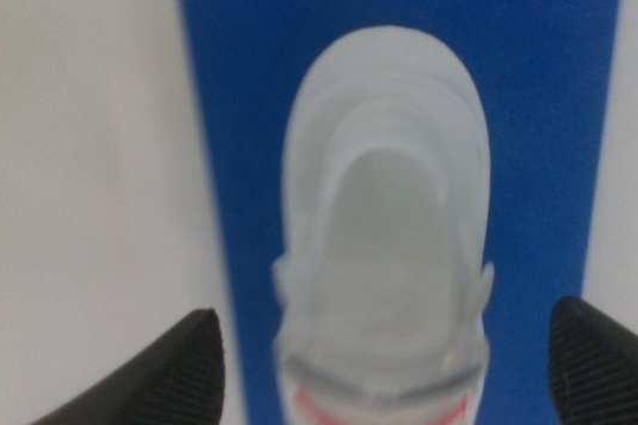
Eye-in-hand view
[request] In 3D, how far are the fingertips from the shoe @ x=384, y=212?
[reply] 0.054 metres
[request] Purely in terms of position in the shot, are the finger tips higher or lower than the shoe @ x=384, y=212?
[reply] lower
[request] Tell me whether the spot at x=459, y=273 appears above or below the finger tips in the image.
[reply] above
